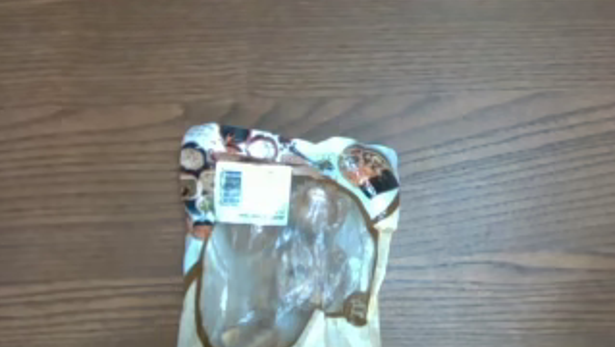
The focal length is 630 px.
Query: Distance of the bag at (276, 307) from the lens? Answer in m.
Result: 0.421 metres
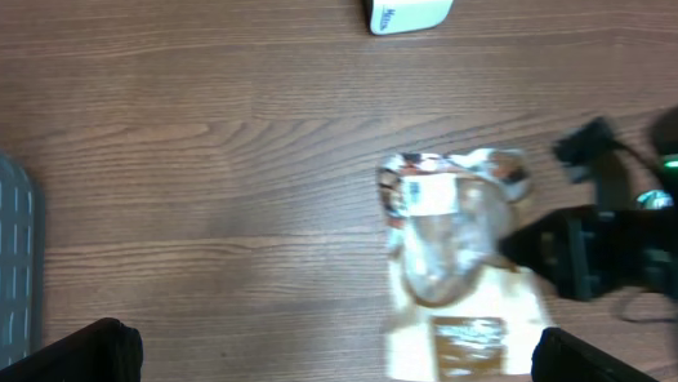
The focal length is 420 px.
Query: Distance of the spot at (159, 180) from the lens? Answer in m.
Result: 0.434 metres
